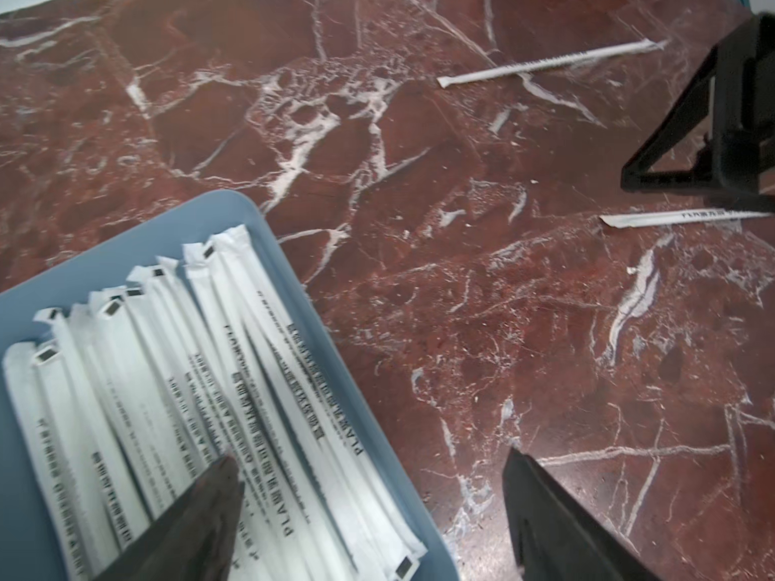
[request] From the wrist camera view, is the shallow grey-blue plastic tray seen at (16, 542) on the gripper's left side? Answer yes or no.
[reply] yes
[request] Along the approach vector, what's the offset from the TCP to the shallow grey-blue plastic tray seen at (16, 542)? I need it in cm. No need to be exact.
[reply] approximately 3 cm
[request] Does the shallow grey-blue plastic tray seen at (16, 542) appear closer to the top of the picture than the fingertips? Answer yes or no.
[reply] no
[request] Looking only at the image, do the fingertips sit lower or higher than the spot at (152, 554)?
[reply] higher
